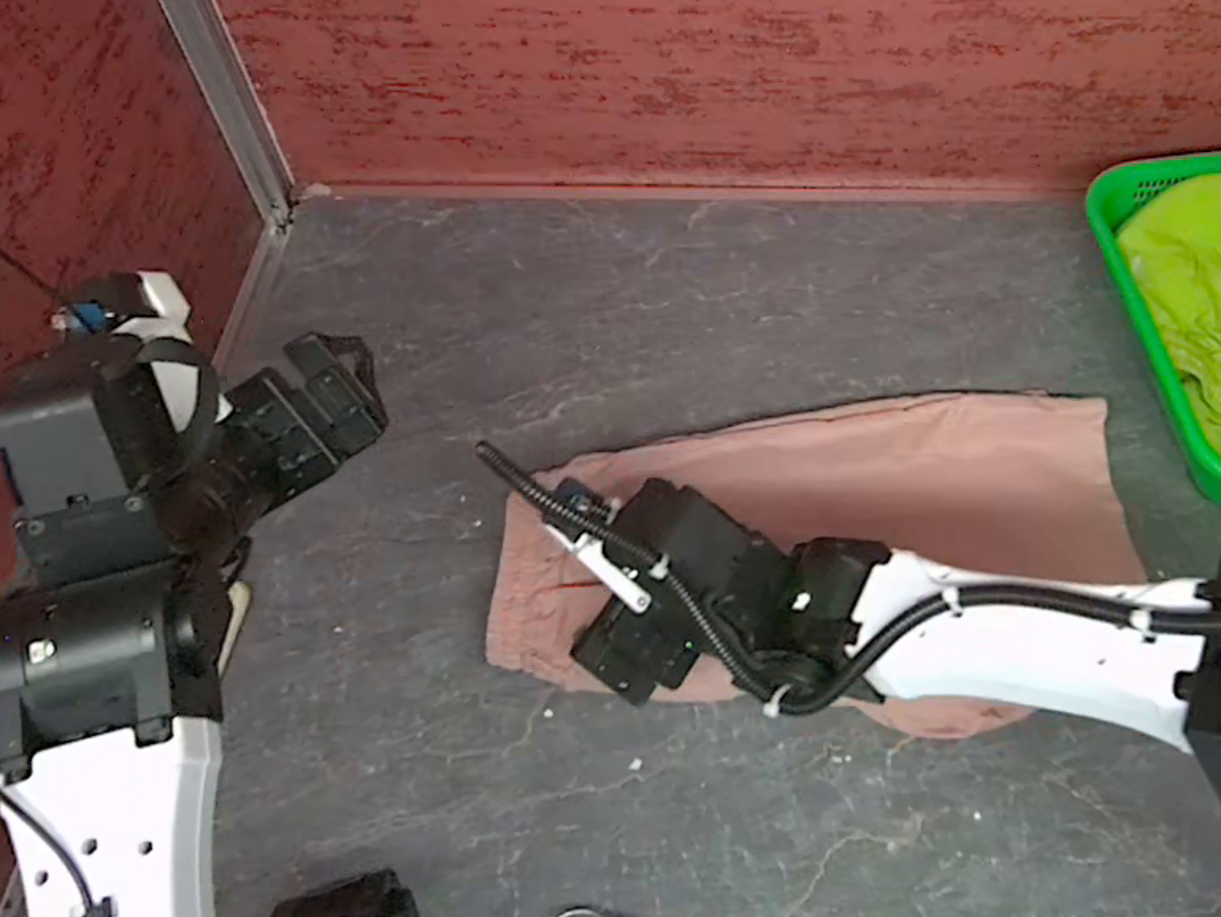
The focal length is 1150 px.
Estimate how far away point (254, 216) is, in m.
1.261
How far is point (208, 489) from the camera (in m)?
0.541
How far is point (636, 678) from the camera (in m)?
0.749
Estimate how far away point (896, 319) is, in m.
1.136
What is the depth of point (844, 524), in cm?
101.3
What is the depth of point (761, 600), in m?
0.648
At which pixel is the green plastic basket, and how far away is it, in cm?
(1118, 195), 113.0 cm
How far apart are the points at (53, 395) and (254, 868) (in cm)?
51.2
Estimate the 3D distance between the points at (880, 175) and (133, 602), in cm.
92.1
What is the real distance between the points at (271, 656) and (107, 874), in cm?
53.6
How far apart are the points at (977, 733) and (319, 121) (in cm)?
87.6
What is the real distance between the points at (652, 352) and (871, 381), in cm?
21.2
